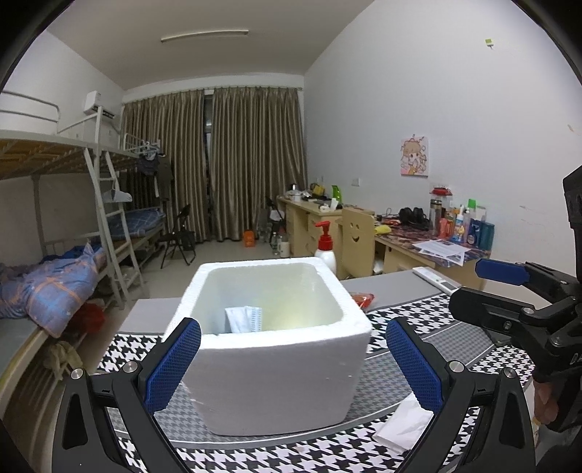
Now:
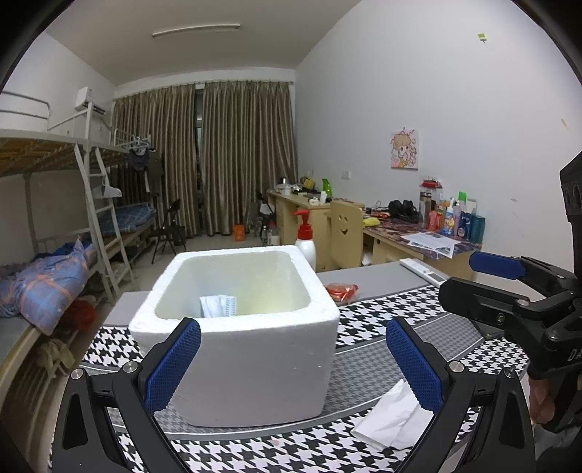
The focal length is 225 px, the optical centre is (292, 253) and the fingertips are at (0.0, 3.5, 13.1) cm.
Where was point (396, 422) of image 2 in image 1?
[416, 426]
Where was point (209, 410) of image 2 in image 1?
[237, 420]
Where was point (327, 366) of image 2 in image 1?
[356, 376]
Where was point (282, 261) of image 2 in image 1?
[306, 273]
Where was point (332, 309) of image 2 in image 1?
[365, 322]
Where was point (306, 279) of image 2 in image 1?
[336, 292]
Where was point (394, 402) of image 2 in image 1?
[413, 407]
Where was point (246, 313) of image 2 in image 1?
[276, 326]
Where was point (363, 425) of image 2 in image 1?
[384, 430]
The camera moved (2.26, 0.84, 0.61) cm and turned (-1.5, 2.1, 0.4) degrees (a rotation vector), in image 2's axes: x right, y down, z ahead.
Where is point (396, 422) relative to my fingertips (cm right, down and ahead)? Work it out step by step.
Match in image 1: (416, 426)
Lens distortion: too large to triangulate
Depth: about 17.1 cm
Right of the camera: about 11.2 cm
Down from the camera: about 18.3 cm
From the fingertips = (right, down, depth) - fingertips = (11.2, 18.3, 17.1) - (0.0, 3.5, 13.1) = (11.2, 14.8, 4.0) cm
If I closed now, would that point be between the fingertips? no
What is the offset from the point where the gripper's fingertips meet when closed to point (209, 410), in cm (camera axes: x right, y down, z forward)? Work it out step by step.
Match in image 1: (237, 420)
Lens distortion: too large to triangulate
Depth: about 17.8 cm
Right of the camera: about -8.6 cm
Down from the camera: about 16.3 cm
From the fingertips = (right, down, depth) - fingertips = (-8.6, 16.3, 17.8) - (0.0, 3.5, 13.1) = (-8.6, 12.8, 4.7) cm
If I closed now, would that point be between the fingertips? no
